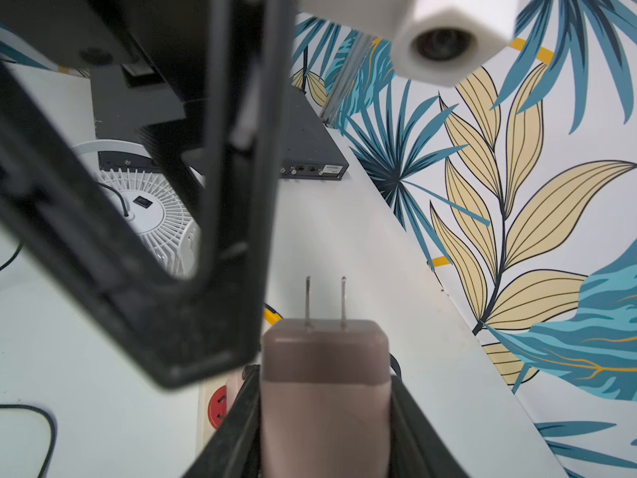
- how far apart the point at x=532, y=422 and the point at x=120, y=429
I need it in centimetres. Reply in plain English.
- It's about 64.3 centimetres.
- Range to the point at x=224, y=426 in centimetres? Reply in plain English.
- Around 7.1 centimetres.
- What's the length of the vector from the point at x=397, y=353 to the point at x=561, y=71 in centimetres? Reply in plain English.
- Around 49.1 centimetres.
- Of the point at x=114, y=41 and the point at x=254, y=353, which sits deeper in the scene? Reply in plain English.
- The point at x=114, y=41, by depth.
- Any idea how far the point at x=224, y=426 is from the point at x=254, y=353 in centimetres? Reply in plain English.
- roughly 4.4 centimetres
- how about the point at x=397, y=353, is it farther than 90 centimetres from the camera
- no
- Pick the nearer of the point at x=561, y=71 and the point at x=532, y=422. Reply in plain English.
- The point at x=561, y=71 is in front.
